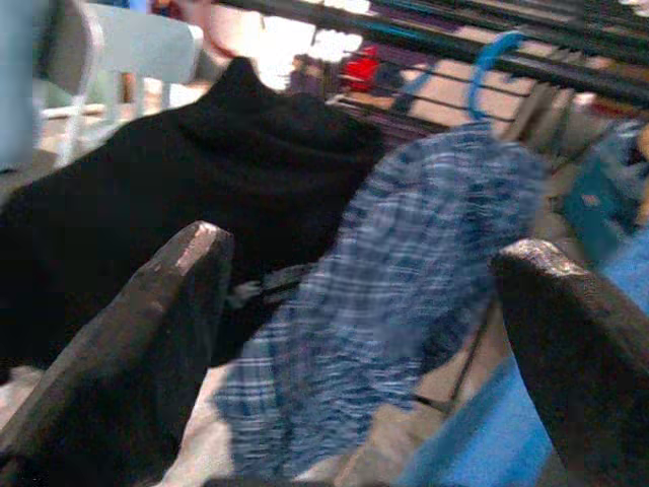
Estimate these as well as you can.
Q: depth check: point x=532, y=247 beyond point x=422, y=220? Answer yes or no.
A: No
Q: Next: depth of point x=266, y=367 minus depth of point x=507, y=295. Report lengths in m.
A: About 0.211 m
Q: Which lies at the greater depth: point x=181, y=310 or point x=411, y=316?
A: Point x=411, y=316
Q: What depth does the camera see point x=366, y=305 at (m)?
A: About 0.318 m
Q: What's the distance between point x=266, y=367 and point x=411, y=316 (m)?
A: About 0.124 m
Q: How much distance lies between point x=181, y=310 and point x=366, y=305, point to point (m)?
A: About 0.257 m
